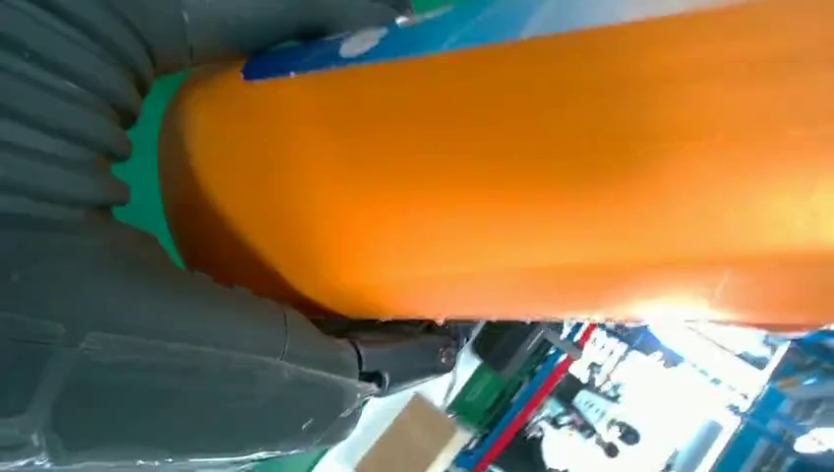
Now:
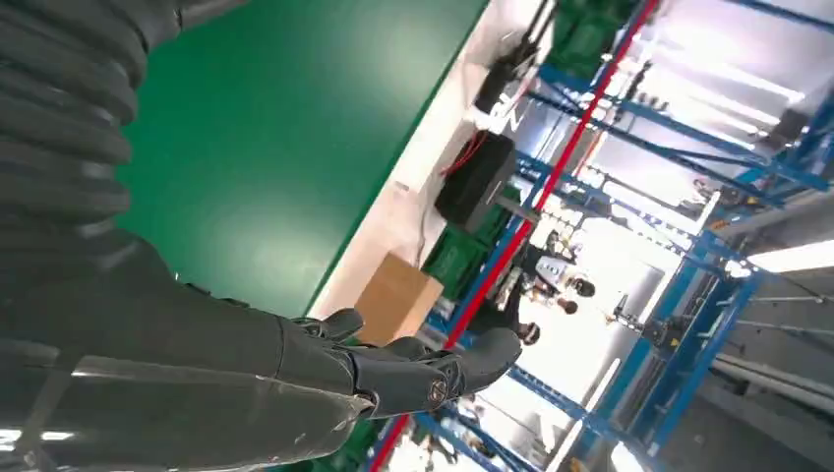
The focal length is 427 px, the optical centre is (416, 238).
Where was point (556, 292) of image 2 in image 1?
[595, 432]
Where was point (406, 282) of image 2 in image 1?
[430, 431]
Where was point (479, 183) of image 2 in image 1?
[520, 330]
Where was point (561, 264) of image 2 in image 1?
[602, 401]
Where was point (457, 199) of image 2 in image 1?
[495, 346]
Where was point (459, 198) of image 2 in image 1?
[497, 345]
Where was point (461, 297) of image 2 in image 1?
[489, 428]
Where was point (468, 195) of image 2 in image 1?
[508, 341]
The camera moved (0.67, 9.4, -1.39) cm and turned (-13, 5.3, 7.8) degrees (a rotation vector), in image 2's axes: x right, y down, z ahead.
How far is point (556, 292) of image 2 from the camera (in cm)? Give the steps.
Same point in image 1: (595, 432)
Lens distortion: small
Corrected for the turn = (595, 432) rotated by (13, -5.3, -7.8) degrees = (556, 300)
Parallax in y = 300 - 292 = 8 px, too small to triangulate
Depth by eye ~ 381.0 cm
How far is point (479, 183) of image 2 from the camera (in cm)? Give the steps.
Same point in image 1: (520, 330)
Lens distortion: small
Corrected for the turn = (520, 330) rotated by (13, -5.3, -7.8) degrees = (482, 220)
Parallax in y = 220 - 183 = 37 px
Pixels from centre = 220 - 238 = -18 px
Depth = (focal length * move down - pixels from centre * move ahead) / parallax = (427 * 9.4 - (-18) * (-1.39)) / 37 = (4013.8 - 25.02) / 37 = 3988.78 / 37 = 107.8 cm
